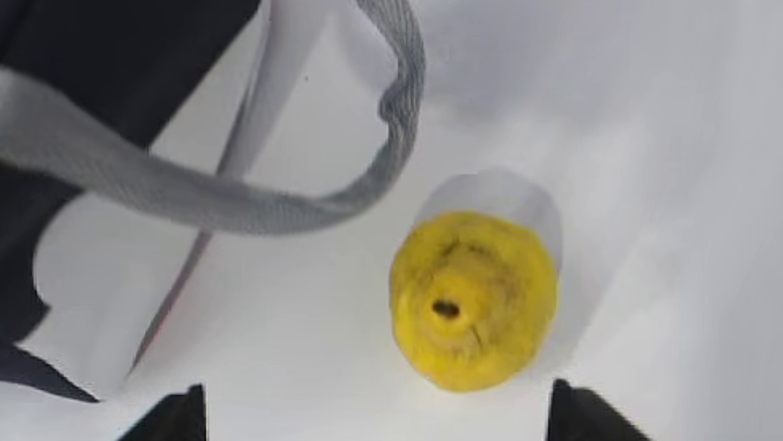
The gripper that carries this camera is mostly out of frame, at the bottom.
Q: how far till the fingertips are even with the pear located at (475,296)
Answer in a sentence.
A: In the pointing direction, the distance still to close between the jaws and the pear located at (475,296) is 163 millimetres.
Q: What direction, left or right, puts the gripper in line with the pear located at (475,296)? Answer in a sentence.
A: Compared with the jaws, the pear located at (475,296) is off to the right.
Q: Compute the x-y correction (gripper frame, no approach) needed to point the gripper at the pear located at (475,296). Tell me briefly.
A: Move 42 millimetres to the right and 57 millimetres down.
